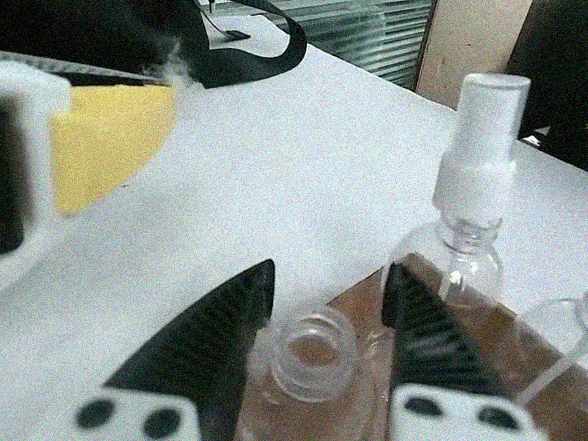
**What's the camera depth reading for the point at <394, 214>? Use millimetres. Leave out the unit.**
324

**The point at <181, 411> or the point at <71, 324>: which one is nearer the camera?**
point at <181, 411>

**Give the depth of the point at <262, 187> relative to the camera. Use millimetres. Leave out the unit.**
347

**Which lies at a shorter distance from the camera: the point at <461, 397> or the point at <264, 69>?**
point at <461, 397>

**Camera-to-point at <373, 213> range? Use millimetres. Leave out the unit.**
325

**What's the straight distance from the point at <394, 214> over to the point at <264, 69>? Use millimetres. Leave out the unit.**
261

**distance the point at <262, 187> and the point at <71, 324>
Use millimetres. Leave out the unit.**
172

